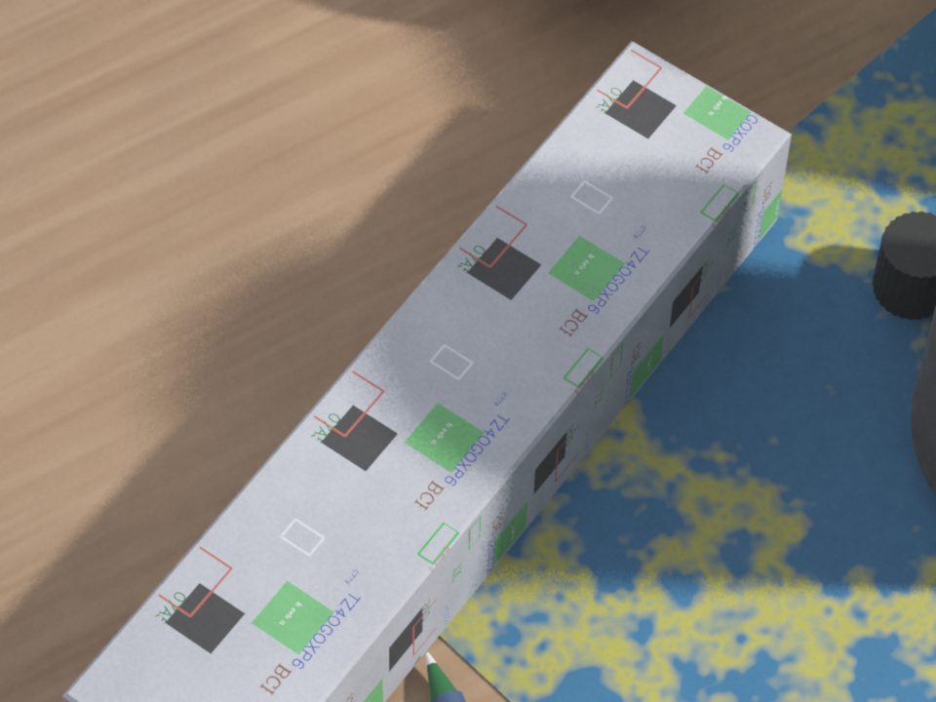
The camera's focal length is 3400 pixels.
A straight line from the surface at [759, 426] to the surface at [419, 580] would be 3.9 inches long.
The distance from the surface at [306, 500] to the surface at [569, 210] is 3.6 inches.
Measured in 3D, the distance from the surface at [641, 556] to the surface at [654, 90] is 4.1 inches.
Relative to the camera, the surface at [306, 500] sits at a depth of 27.5 inches.
